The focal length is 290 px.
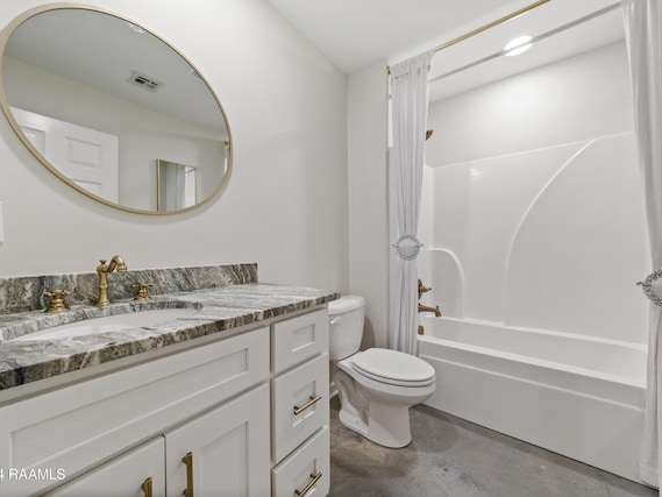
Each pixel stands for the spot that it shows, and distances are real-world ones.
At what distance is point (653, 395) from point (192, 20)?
8.43ft

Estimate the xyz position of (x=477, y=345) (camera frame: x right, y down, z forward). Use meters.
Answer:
(1.22, 0.80, 2.37)

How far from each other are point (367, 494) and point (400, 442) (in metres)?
0.36

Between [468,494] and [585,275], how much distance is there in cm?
169

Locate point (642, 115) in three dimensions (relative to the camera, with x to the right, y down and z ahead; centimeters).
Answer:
(139, -59, 126)

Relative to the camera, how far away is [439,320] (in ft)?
8.37

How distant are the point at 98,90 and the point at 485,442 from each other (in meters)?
2.39

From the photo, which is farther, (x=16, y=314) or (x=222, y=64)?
(x=222, y=64)

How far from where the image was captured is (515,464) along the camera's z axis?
141 centimetres

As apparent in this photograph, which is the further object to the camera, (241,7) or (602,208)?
(602,208)

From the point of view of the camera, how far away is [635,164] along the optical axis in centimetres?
186

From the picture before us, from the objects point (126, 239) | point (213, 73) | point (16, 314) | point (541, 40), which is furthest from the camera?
point (541, 40)

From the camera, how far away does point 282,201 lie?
5.51 ft

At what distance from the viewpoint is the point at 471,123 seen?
253 cm

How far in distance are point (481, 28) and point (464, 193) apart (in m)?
1.21

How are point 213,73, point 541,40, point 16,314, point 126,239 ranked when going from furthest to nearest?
point 541,40
point 213,73
point 126,239
point 16,314

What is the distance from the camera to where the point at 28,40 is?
33.8 inches

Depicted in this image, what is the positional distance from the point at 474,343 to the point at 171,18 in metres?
2.81

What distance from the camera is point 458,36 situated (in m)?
1.82

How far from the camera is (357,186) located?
2197 millimetres

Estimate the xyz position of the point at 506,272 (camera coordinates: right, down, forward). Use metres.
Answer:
(1.43, 0.20, 2.32)

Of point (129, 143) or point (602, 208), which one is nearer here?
point (129, 143)

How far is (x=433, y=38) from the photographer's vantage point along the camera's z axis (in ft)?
6.12
